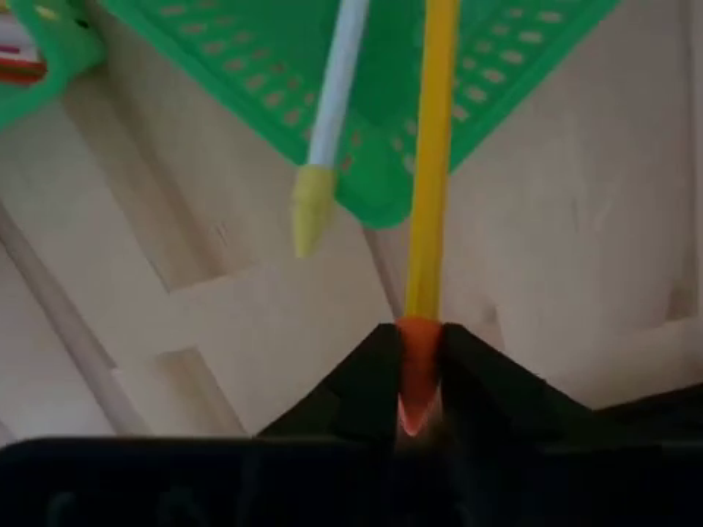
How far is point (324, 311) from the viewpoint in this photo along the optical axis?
0.716 ft

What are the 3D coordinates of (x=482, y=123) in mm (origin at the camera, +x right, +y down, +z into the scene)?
(36, -38, 128)

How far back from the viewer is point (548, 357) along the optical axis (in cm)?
22.5

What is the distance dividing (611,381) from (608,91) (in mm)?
141

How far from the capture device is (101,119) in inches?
7.32

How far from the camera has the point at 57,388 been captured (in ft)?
0.788

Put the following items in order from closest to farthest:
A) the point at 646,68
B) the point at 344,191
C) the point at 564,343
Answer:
the point at 344,191 < the point at 646,68 < the point at 564,343

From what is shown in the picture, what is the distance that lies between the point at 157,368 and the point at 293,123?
0.499ft

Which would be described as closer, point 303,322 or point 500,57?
point 500,57

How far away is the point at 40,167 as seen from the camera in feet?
0.638

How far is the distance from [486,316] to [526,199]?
2.25 inches

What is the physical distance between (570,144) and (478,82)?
6.5 centimetres

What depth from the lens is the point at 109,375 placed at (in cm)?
23.6

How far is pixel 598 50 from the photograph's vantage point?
0.169 meters

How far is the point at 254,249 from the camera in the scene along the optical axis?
20.7cm

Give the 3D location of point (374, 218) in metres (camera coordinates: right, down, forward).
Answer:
(0.007, -0.013, 0.139)

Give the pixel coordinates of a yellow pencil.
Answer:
[428, 174]

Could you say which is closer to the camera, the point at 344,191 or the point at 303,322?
the point at 344,191
